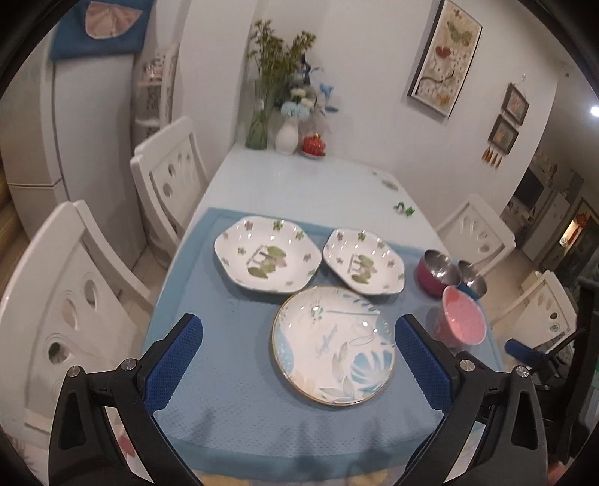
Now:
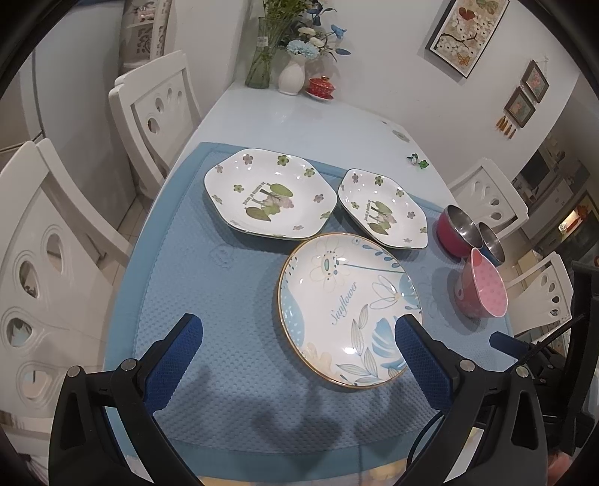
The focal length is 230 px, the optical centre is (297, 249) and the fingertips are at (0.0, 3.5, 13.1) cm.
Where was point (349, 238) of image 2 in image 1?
[331, 289]
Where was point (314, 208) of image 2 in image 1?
[303, 266]
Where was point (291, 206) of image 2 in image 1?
[284, 265]
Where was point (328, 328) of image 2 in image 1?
[313, 361]
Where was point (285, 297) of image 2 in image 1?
[278, 337]
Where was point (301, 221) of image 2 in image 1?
[292, 278]
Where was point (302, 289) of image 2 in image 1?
[292, 331]
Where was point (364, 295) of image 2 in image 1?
[344, 334]
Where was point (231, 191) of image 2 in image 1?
[236, 253]
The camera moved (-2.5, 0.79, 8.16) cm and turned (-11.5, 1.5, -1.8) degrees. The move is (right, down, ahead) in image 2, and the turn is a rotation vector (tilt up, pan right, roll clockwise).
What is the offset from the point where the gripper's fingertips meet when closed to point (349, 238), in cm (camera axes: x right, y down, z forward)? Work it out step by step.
Match in image 1: (331, 289)
Lens distortion: small
Corrected for the turn = (331, 289) rotated by (11.5, -1.5, 1.8) degrees = (324, 243)
Disparity in x = 324 - 349 = -25 px
Pixels from centre = 324 - 297 = 27 px
Depth = (focal length * move right - pixels from centre * move ahead) / disparity = (230 * (-2.5) - 27 * 8.16) / (-25) = (-575 - 220.32) / (-25) = -795.32 / (-25) = 31.8 cm
Right of the camera = (x - centre x) * depth / focal length = (349 - 297) * 31.8 / 230 = 7.2 cm
Down from the camera = (y - centre y) * depth / focal length = (238 - 249) * 31.8 / 230 = -1.5 cm
From the fingertips = (right, down, depth) - fingertips = (7.2, -1.5, 31.8) - (0.0, 3.5, 13.1) = (7.2, -5.0, 18.7) cm
Is that point where the fingertips would close? no
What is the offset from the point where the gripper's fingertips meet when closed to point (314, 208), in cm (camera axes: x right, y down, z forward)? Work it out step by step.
Match in image 1: (303, 266)
Lens distortion: small
Corrected for the turn = (303, 266) rotated by (11.5, -1.5, 1.8) degrees = (297, 220)
Disparity in x = 297 - 314 = -17 px
Pixels from centre = 297 - 297 = 0 px
Depth = (focal length * move right - pixels from centre * move ahead) / disparity = (230 * (-2.5) - 0 * 8.16) / (-17) = (-575 - 0) / (-17) = -575 / (-17) = 33.8 cm
Right of the camera = (x - centre x) * depth / focal length = (314 - 297) * 33.8 / 230 = 2.5 cm
Down from the camera = (y - centre y) * depth / focal length = (208 - 249) * 33.8 / 230 = -6.0 cm
From the fingertips = (right, down, depth) - fingertips = (2.5, -6.0, 33.8) - (0.0, 3.5, 13.1) = (2.5, -9.5, 20.7) cm
Is that point where the fingertips would close? no
